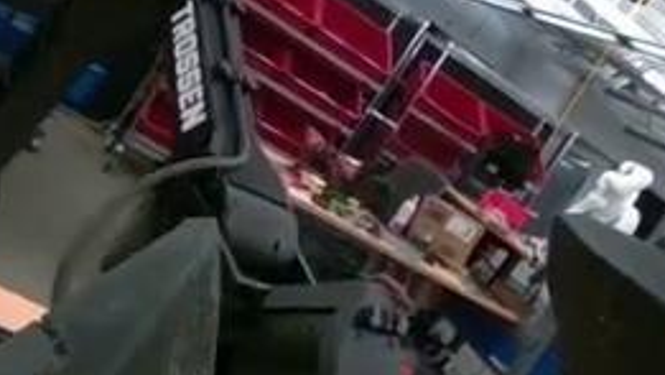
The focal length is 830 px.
<question>Distance of the point at <335, 179> from camera < 2.2 metres? Return a boolean.</question>
<answer>false</answer>
<question>Distance of the point at <610, 88> from camera < 3 metres? Return a boolean.</question>
<answer>false</answer>
<question>Distance of the point at <582, 169> from camera < 8 metres? Return a boolean.</question>
<answer>true</answer>
<question>Distance of the point at <470, 317> from camera < 6 metres? Return a boolean.</question>
<answer>true</answer>
<question>Distance of the point at <419, 251> from camera < 2 metres? Return a boolean.</question>
<answer>false</answer>
<question>Distance of the point at <566, 1> from camera < 10 metres? Return a boolean.</question>
<answer>true</answer>
<question>How far does the camera sit from the point at <159, 360> (metres)? Tell me briefly.</question>
<answer>Maybe 0.08 metres.</answer>
